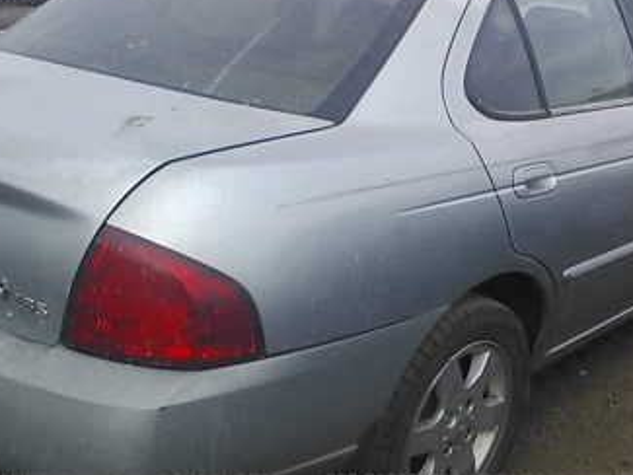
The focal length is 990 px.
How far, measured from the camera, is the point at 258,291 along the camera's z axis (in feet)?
6.68

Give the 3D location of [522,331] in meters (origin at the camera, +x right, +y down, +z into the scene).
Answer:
(0.58, 0.27, 2.80)

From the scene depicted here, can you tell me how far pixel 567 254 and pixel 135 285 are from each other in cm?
144

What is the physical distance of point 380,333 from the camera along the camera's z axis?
230 centimetres

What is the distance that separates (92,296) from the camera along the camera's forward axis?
6.66 ft

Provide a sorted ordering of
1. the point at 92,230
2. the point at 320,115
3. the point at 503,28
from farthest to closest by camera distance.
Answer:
the point at 503,28 → the point at 320,115 → the point at 92,230

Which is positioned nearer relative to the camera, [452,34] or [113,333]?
[113,333]

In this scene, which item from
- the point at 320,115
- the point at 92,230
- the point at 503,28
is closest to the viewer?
the point at 92,230

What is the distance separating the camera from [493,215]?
259 centimetres

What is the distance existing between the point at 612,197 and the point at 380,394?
1.15 meters

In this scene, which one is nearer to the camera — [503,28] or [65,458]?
[65,458]

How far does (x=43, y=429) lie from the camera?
80.3 inches

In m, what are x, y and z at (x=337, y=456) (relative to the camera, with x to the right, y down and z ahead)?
(0.05, 0.52, 2.34)

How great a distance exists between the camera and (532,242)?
2.74 meters

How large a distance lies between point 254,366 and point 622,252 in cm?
161

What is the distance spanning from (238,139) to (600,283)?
4.81 feet

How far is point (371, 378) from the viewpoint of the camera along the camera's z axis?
232 centimetres

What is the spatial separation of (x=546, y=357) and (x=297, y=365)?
3.98 ft

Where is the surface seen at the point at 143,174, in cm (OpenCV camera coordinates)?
(-36, -13, 206)

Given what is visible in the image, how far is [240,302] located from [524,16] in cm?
145

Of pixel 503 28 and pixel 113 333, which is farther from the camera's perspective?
pixel 503 28

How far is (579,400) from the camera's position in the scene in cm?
364

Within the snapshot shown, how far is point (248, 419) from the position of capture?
2078 mm
